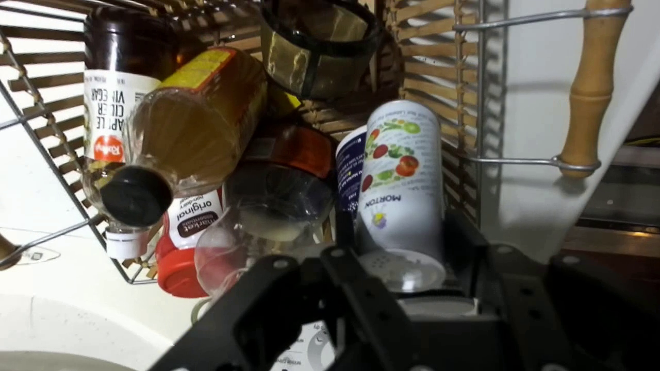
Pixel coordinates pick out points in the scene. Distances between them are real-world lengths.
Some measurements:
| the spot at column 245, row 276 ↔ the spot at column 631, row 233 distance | 171.3 centimetres. |
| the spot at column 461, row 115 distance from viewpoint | 27.2 centimetres. |
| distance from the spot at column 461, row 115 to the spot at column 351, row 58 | 8.9 centimetres. |
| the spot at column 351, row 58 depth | 25.5 centimetres. |
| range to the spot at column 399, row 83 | 33.6 centimetres. |
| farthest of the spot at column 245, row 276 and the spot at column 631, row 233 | The spot at column 631, row 233. |
